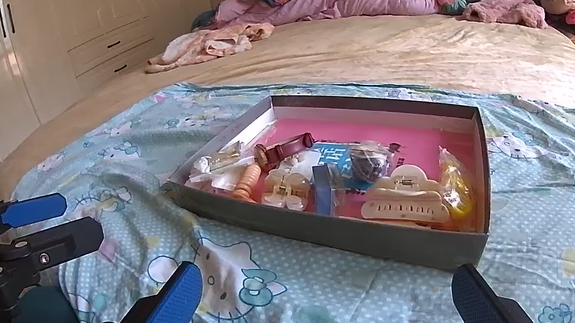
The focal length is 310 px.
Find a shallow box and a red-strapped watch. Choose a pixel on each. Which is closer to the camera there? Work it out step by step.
Shallow box: pixel (420, 127), depth ≈ 39.2 cm
Red-strapped watch: pixel (269, 157), depth ≈ 33.0 cm
Compare the depths: 33.0 < 39.2
Closer to the camera: red-strapped watch
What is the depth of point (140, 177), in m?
0.37
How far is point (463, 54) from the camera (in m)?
0.70
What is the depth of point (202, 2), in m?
2.47
